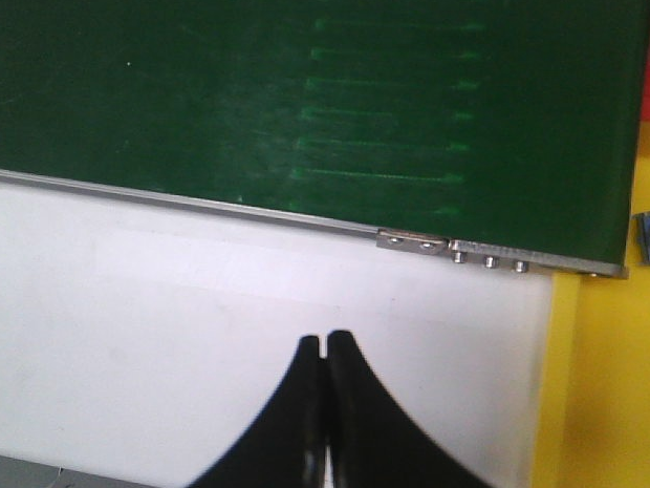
Does the camera see the surface at (x=372, y=60) from a shorter distance than the surface at (x=288, y=347)? Write 1 for yes and 0 for no.

1

Please report the distance between the lens and the surface at (x=433, y=297).

0.305 meters

I'd like the distance from the camera to the surface at (x=390, y=373).

0.303 meters

